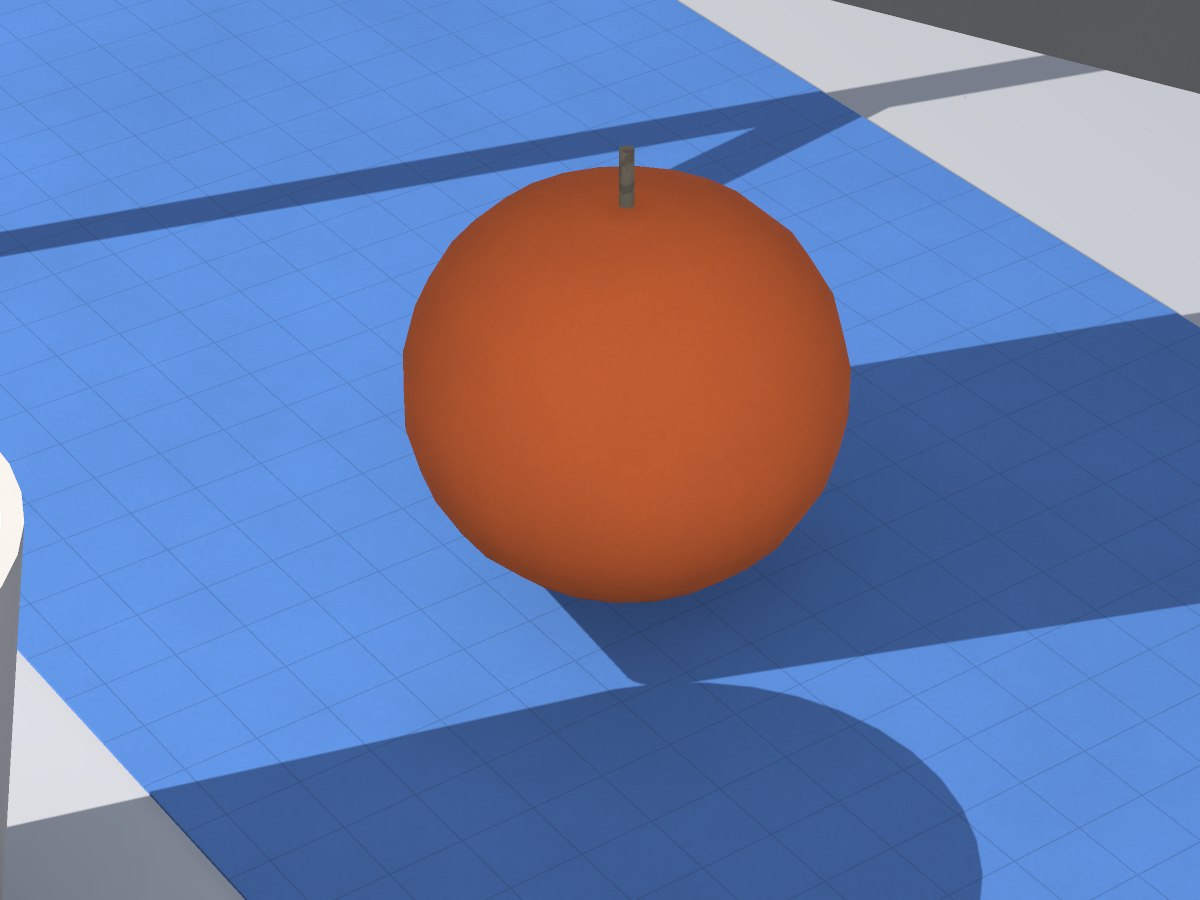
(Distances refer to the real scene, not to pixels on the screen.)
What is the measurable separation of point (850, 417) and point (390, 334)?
90 mm

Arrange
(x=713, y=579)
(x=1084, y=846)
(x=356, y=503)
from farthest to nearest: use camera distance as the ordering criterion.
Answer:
1. (x=356, y=503)
2. (x=713, y=579)
3. (x=1084, y=846)

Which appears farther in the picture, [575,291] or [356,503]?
[356,503]

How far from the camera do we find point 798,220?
656 mm

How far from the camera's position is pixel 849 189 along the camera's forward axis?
0.666 m

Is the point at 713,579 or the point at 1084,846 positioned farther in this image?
the point at 713,579

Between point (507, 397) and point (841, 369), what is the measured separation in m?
0.058

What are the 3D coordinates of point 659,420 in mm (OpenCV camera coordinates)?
(9, -5, 510)

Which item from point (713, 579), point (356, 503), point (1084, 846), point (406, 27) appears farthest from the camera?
point (406, 27)

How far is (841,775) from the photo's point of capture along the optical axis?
1.692ft

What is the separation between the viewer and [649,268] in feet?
1.688

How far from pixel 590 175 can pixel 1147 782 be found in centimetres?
13.3

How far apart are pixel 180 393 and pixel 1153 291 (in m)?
0.188

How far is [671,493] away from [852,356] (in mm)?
110

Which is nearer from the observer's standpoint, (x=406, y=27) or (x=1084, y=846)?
(x=1084, y=846)

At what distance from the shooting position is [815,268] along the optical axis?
1.766 ft

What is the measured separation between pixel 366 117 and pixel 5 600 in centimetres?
28.2

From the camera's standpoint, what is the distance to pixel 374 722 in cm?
52.7

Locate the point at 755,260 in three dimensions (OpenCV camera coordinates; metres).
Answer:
(0.025, -0.030, 0.523)

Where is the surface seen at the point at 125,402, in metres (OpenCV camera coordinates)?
(-0.087, -0.009, 0.603)

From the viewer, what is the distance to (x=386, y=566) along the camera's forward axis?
0.561 m

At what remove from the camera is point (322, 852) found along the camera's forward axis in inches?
19.73

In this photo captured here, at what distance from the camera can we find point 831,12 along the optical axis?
0.732 meters
